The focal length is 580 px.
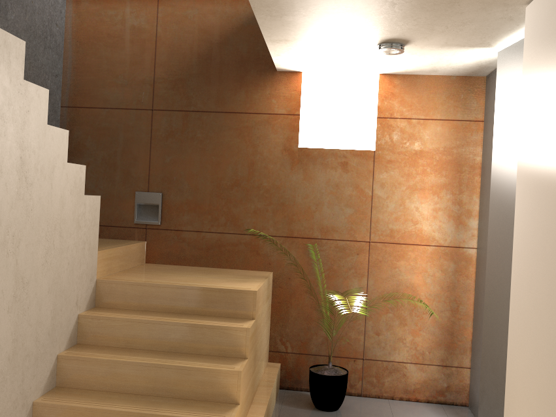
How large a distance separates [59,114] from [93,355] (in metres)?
2.34

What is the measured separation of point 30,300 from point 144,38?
260cm

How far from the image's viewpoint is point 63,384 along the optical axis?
127 inches

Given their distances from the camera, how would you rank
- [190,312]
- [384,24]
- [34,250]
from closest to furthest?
[34,250] < [384,24] < [190,312]

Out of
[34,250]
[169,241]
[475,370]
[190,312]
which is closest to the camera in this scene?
[34,250]

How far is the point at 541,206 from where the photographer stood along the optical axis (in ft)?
8.31

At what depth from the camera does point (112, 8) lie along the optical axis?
4.72 m

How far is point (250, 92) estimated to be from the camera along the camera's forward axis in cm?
463

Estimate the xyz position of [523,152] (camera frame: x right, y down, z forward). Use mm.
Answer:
(1176, -269, 2821)

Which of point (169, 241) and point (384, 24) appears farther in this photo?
point (169, 241)

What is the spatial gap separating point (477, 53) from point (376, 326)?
2138 millimetres

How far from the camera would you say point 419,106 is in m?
4.51

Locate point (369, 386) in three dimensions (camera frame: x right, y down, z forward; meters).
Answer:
(0.71, 1.39, 4.56)

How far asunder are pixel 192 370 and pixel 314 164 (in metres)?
2.03

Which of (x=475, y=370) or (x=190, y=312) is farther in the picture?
(x=475, y=370)

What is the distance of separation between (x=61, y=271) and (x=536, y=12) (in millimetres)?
2772

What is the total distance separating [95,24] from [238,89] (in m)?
1.33

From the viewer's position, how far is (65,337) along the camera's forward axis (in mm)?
3322

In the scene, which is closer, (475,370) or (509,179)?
(509,179)

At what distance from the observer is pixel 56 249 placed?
3.14m

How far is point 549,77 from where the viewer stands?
99.4 inches

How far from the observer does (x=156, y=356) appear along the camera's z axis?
331cm

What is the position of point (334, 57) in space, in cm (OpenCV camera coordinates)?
(40, -107, 409)
